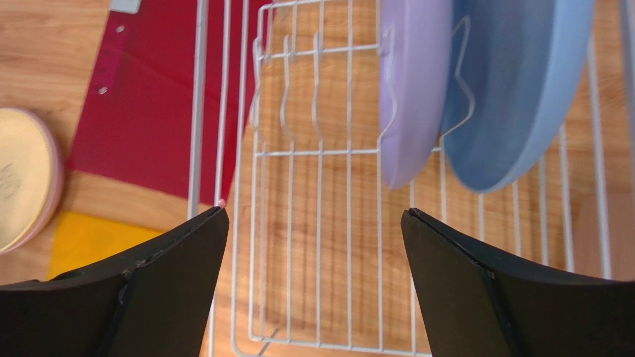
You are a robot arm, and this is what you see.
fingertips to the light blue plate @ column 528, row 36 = 17.0 cm.
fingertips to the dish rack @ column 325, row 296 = 21.6 cm.
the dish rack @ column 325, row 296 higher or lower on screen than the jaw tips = Lower.
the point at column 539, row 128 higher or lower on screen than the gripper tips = Higher.
